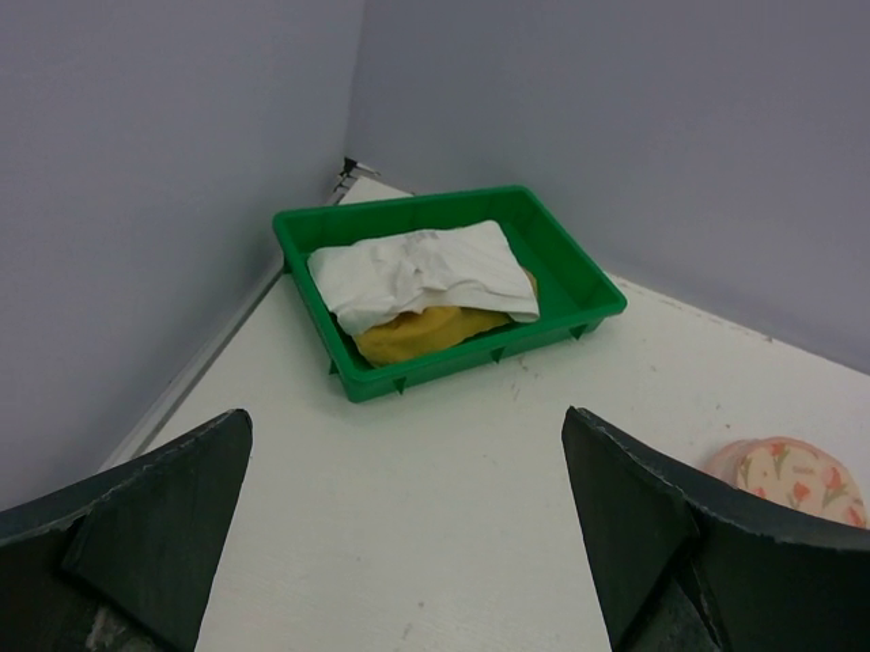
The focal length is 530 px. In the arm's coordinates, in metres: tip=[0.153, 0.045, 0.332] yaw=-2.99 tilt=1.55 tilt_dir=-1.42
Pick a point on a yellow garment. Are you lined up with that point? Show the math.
Yellow garment: pixel (412, 336)
Where the gripper would land, going straight down: (330, 644)
Error right in the picture ≈ 0.045 m
Error up in the picture ≈ 0.280 m
Picture right, in the arm's axes = (cos(yaw), sin(yaw)) = (cos(-2.99), sin(-2.99)) = (-0.989, -0.151)
Picture up, in the arm's axes = (-sin(yaw), cos(yaw)) = (0.151, -0.989)
Move = error right · picture right + error up · picture up = 0.045 · (-0.989, -0.151) + 0.280 · (0.151, -0.989) = (-0.002, -0.284) m
New position = tip + move = (0.153, 0.045) + (-0.002, -0.284) = (0.151, -0.239) m
Length of the move = √((-0.002)² + (-0.284)²) = 0.284 m
Lined up (within 0.02 m)? 0.284 ≥ 0.02, so no
